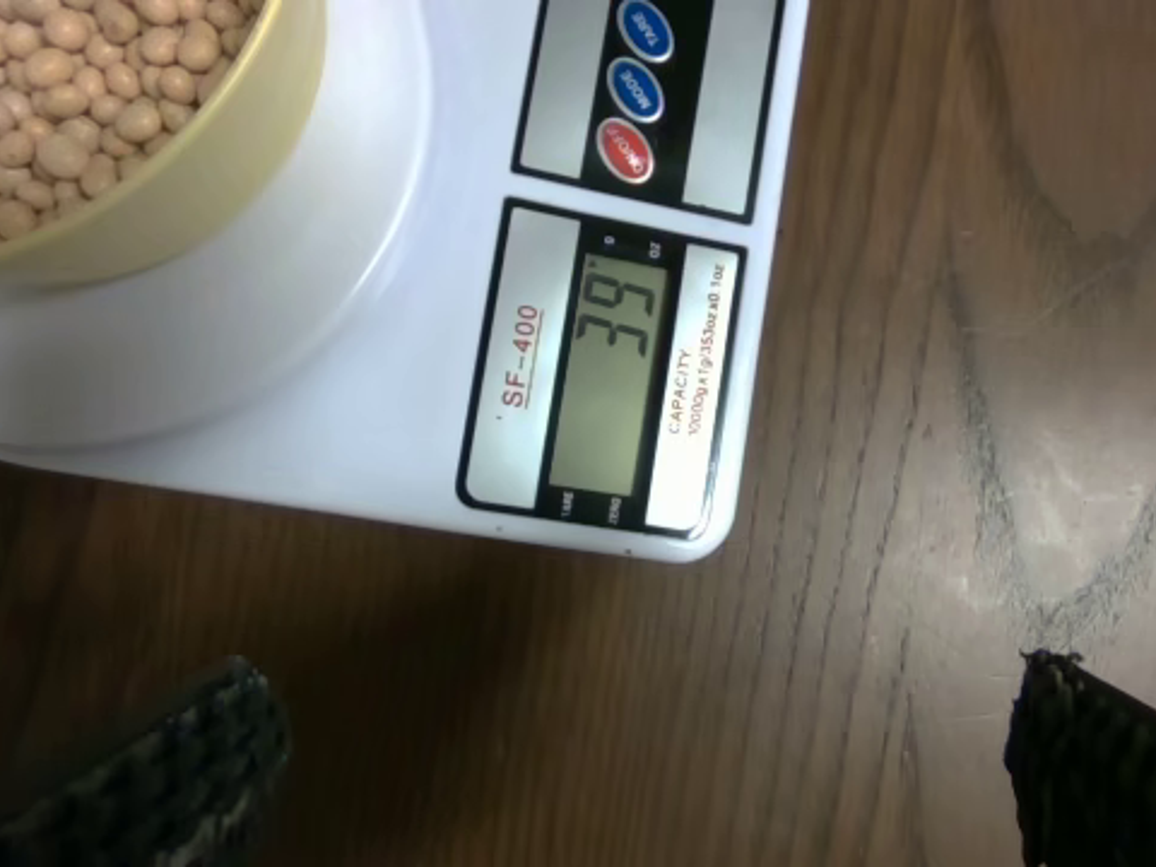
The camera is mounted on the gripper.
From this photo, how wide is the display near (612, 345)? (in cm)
It measures about 1.9 centimeters.
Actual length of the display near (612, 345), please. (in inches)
Approximately 2.0 inches.
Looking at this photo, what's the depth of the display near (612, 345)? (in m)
I'd say 0.175 meters.
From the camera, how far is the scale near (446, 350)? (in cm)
Estimated at 16.7 centimeters.
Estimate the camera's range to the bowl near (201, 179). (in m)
0.118 meters, roughly.
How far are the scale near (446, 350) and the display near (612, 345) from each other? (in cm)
3.6 centimeters or so.
